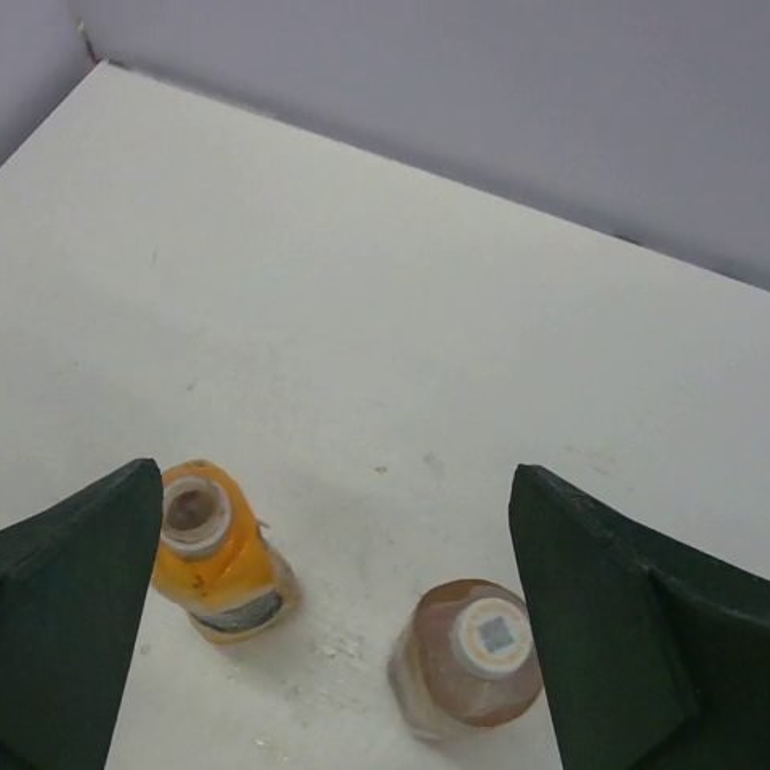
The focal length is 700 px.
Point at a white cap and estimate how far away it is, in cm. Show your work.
Position in the image: (491, 632)
Opposite edges: (492, 597), (492, 679)
Span in the image = 679 - 597 = 82 px
True span ≈ 3.1 cm
Depth = focal length * true span / span in the image = 700 * 3.1 / 82 = 26.5 cm
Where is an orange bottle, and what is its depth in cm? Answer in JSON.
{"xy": [223, 573], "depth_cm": 29.4}
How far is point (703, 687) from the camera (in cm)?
6.9
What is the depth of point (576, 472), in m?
0.50
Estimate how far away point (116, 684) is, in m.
0.12
